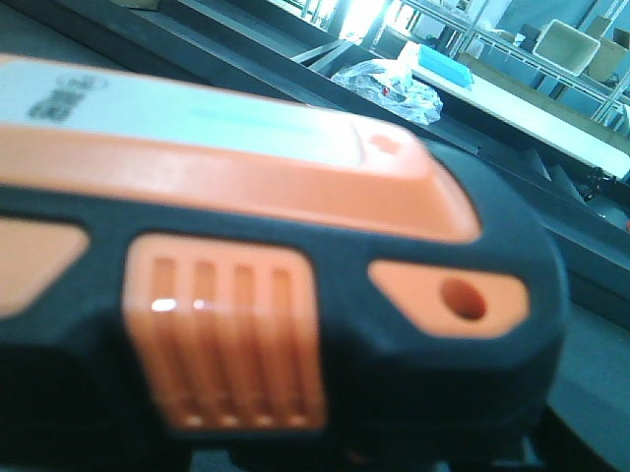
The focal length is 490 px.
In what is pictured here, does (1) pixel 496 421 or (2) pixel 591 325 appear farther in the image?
(2) pixel 591 325

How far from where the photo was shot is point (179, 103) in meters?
0.079

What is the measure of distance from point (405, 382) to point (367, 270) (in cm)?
1.3

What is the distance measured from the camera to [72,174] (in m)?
0.061

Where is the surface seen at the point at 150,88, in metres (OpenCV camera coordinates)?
(-0.027, -0.022, 0.082)

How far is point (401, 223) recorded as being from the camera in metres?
0.066

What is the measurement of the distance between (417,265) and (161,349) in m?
0.032

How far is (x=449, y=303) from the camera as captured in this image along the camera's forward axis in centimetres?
6.1

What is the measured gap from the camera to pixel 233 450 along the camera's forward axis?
0.068 meters

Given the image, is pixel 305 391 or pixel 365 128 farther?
pixel 365 128

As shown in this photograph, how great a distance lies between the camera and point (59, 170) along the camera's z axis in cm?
6.1

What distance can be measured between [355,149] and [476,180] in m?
0.020

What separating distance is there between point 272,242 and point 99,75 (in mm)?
45

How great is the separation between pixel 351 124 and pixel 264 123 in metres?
0.016

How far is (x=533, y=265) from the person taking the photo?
0.064m

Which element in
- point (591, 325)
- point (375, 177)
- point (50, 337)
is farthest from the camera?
point (591, 325)

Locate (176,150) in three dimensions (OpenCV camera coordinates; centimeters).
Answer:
(-1.9, -1.0, 6.7)

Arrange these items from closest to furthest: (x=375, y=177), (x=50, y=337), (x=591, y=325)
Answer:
(x=50, y=337), (x=375, y=177), (x=591, y=325)

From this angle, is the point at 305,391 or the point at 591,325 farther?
the point at 591,325

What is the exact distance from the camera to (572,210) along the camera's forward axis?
903 millimetres

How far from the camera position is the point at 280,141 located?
75 millimetres

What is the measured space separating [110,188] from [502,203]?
0.055 meters

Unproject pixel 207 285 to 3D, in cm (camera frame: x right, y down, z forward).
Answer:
(-1.2, 0.7, 5.6)
